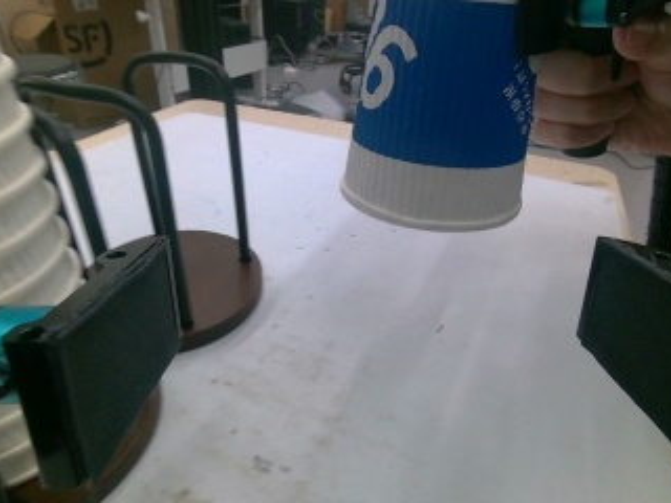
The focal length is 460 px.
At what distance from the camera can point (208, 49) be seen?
1.230 meters

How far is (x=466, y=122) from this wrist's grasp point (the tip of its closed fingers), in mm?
76

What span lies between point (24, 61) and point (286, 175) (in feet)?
4.434

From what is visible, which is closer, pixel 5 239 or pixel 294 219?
pixel 5 239

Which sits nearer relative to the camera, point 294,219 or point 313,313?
point 313,313

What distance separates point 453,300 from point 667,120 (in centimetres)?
14.7

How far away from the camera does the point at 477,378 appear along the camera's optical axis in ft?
0.753

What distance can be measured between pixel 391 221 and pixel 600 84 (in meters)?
0.121

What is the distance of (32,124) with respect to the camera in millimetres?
146

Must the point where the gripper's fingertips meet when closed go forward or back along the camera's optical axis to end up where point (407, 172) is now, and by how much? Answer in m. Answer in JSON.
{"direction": "forward", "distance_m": 0.055}

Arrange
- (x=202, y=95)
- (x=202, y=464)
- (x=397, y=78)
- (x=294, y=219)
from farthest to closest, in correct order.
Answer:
(x=202, y=95), (x=294, y=219), (x=202, y=464), (x=397, y=78)

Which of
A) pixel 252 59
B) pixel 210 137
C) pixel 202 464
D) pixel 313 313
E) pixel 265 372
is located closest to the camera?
pixel 202 464

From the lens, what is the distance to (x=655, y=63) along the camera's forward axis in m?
0.193

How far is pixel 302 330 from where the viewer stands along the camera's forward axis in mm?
253

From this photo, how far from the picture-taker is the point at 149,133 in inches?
6.89

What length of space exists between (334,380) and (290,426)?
0.033 m

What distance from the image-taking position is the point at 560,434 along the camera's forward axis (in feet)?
0.668

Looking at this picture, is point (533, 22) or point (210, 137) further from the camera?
point (210, 137)

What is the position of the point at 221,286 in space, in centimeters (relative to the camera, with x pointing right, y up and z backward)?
(-6.7, -2.0, -26.6)

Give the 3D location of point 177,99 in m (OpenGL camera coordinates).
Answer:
(-0.716, 0.688, -2.043)

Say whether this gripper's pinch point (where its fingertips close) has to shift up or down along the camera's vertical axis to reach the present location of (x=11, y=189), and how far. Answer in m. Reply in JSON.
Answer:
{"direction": "up", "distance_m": 0.024}

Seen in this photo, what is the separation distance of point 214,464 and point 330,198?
0.254 meters

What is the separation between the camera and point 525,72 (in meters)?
0.157

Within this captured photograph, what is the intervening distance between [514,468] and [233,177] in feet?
0.653

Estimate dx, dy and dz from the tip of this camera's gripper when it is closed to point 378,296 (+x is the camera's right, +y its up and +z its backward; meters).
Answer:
(0.016, -0.022, -0.169)

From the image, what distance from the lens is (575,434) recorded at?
0.669ft

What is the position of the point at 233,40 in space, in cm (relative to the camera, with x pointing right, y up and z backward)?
(-54.6, 113.2, -242.2)
